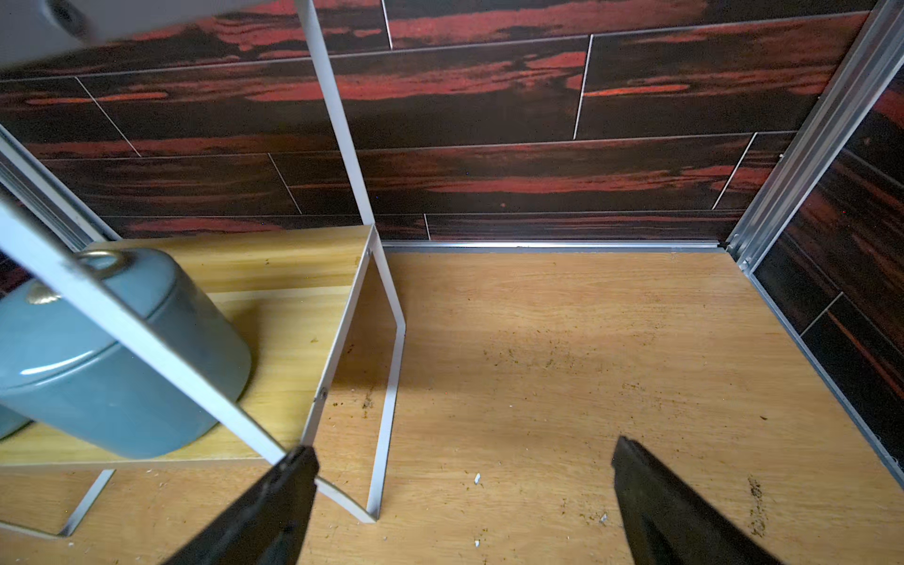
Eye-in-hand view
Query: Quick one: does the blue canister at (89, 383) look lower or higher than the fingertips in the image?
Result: higher
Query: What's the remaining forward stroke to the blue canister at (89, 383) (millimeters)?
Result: around 33 millimeters
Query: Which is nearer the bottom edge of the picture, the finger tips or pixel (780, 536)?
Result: pixel (780, 536)
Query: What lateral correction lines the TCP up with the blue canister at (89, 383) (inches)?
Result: left: 5.9 inches
